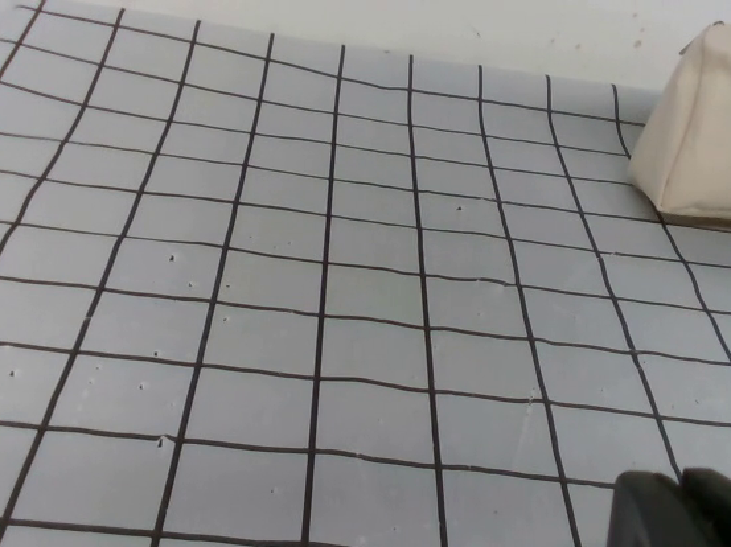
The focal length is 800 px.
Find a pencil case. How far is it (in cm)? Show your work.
Pixel: (730, 132)
Edges: (709, 27), (709, 218)
Size in the image = 218 - 27 = 191 px
Real size ≈ 12.6 cm
Distance from the camera = focal length · real size / size in the image = 800 · 12.6 / 191 = 52.8 cm
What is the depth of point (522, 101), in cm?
68.5
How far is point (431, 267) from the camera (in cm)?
48.8
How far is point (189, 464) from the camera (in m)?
0.348
